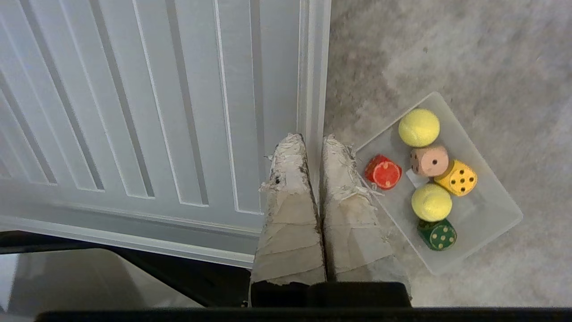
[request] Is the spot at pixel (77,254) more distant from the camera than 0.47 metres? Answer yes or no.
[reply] no
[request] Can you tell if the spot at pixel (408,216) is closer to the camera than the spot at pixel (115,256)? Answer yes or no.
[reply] no
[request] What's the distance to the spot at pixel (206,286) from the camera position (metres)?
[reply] 0.345
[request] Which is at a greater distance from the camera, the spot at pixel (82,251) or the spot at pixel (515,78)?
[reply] spot at pixel (515,78)
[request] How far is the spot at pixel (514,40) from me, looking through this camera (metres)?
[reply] 0.500
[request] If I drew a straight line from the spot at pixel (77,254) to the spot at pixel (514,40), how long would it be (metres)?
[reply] 0.724
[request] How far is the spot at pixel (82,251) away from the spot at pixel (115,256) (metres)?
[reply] 0.036
